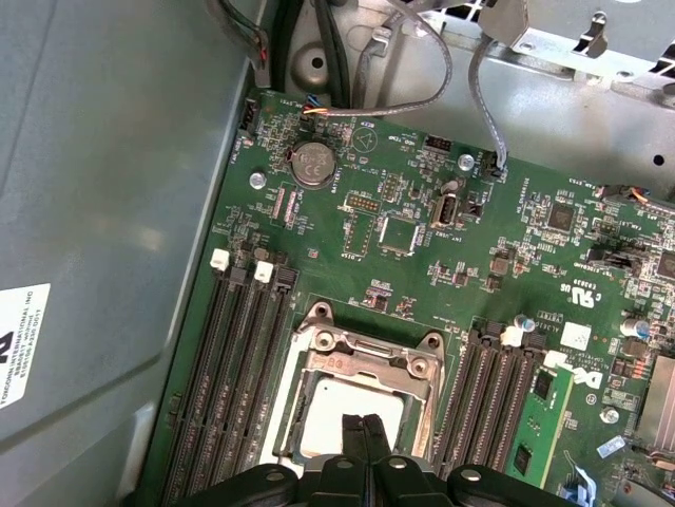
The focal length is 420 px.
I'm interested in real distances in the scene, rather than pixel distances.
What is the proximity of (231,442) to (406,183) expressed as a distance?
0.493 feet

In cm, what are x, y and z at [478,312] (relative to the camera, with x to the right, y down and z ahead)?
(6.8, 2.6, 20.1)

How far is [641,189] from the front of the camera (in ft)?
0.598

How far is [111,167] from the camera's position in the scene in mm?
114

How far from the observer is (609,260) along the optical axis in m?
0.192

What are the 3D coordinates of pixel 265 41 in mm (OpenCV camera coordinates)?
(-29, -87, 167)

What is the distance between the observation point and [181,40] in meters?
0.132

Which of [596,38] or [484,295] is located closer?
[596,38]

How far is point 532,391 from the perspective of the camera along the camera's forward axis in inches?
7.62

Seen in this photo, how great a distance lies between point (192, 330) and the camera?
200mm

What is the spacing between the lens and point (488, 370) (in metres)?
0.196

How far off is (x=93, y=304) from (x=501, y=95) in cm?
20.8

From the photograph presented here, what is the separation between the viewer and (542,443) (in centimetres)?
17.5

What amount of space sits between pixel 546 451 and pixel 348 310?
0.103 metres

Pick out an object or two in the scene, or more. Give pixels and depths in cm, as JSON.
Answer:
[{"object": "cpu", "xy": [332, 406], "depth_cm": 19.3}]

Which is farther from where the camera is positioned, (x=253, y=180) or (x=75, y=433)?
(x=253, y=180)

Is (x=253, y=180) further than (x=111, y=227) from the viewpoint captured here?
Yes

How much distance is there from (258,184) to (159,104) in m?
0.074
